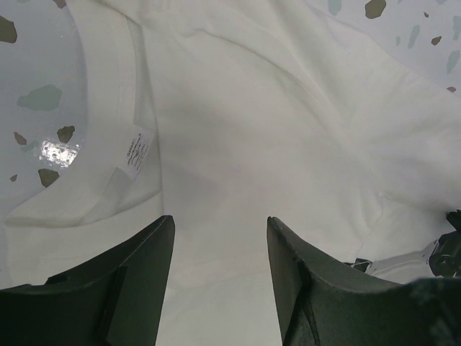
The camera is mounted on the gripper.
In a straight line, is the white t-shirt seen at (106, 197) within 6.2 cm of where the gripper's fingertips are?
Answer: No
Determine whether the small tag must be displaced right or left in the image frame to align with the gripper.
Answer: Right
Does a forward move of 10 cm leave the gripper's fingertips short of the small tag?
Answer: No
